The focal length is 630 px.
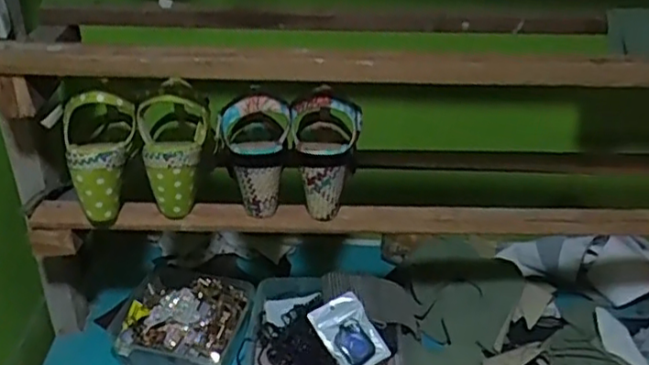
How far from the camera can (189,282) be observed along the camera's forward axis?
0.907 metres

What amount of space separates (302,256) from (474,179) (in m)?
0.333

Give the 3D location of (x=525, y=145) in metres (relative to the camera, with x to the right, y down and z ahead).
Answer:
(0.321, -0.059, 1.009)

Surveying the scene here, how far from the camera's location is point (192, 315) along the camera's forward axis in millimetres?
826

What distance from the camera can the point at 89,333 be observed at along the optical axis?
0.898m

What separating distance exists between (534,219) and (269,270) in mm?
457

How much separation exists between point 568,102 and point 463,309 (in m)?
0.325

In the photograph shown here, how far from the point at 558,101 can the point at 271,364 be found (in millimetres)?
512

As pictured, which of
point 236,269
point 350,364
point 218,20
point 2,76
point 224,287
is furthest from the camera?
point 236,269

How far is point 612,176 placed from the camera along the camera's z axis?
0.874 m

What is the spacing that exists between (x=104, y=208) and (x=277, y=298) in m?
0.320

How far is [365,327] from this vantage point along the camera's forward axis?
0.806m

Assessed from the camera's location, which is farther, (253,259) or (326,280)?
(253,259)

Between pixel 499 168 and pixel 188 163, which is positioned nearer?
pixel 188 163

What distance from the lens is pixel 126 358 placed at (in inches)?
31.41

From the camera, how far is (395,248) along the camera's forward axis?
40.43 inches

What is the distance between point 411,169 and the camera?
85.9 centimetres

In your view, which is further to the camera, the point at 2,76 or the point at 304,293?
the point at 304,293

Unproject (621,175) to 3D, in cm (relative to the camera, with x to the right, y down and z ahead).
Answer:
(40.9, -0.9, 87.0)

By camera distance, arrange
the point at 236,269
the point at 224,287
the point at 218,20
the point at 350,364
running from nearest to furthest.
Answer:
the point at 218,20, the point at 350,364, the point at 224,287, the point at 236,269

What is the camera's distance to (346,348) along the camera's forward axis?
797 millimetres

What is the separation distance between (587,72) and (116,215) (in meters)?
0.509

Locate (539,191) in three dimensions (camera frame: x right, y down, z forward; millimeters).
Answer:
(305, 12, 897)
